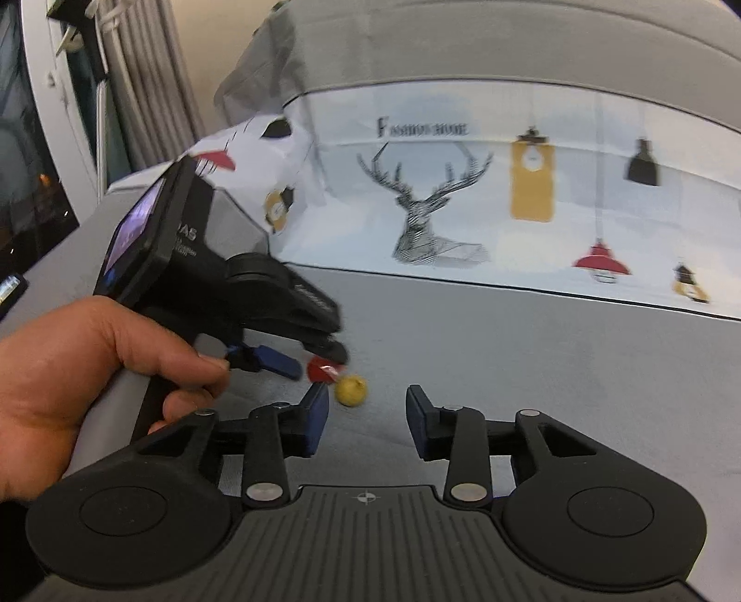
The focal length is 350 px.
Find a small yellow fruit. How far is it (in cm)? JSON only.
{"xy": [351, 389], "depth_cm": 27.9}
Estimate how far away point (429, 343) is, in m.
0.328
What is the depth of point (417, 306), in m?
0.369
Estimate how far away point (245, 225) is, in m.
0.398
